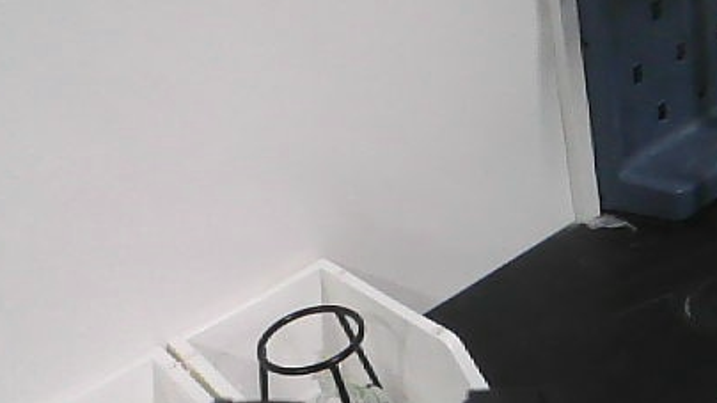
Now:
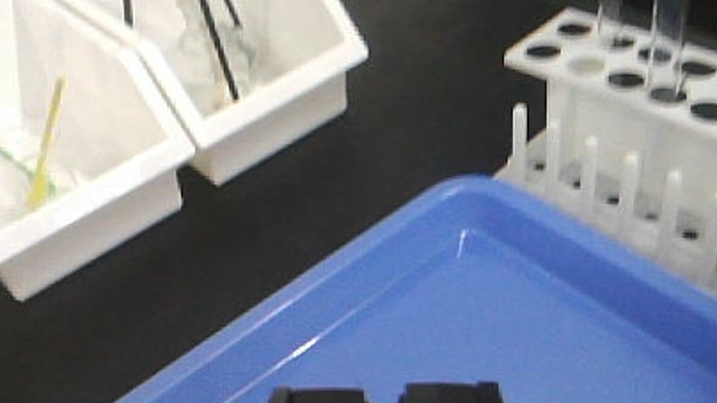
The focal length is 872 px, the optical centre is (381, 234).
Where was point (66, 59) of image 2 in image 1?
out of view
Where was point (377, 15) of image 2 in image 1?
[516, 350]
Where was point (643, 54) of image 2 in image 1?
out of view
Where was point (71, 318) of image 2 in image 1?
out of view
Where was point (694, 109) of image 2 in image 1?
out of view
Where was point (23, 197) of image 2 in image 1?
out of view
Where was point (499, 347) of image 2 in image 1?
out of view
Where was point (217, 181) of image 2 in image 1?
out of view
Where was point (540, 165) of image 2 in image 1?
out of view
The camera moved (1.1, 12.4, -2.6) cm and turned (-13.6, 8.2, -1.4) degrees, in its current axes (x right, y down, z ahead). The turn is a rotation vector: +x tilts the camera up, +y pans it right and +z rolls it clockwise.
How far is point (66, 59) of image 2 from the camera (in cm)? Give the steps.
In image 1: out of view, so can't triangulate
Depth ≈ 65.5 cm
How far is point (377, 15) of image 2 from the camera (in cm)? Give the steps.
In image 1: (516, 350)
Lens distortion: small
Corrected for the turn = (516, 350) rotated by (13.6, -8.2, 1.4) degrees = (389, 143)
Parallax in y = 143 − 15 = 128 px
Pixels from centre = 143 − 234 = -91 px
Depth = (focal length × move down − pixels from centre × move ahead) / parallax = (872 × 12.4 − (-91) × (-2.6)) / 128 = (10812.8 − 236.6) / 128 = 10576.2 / 128 = 82.6 cm
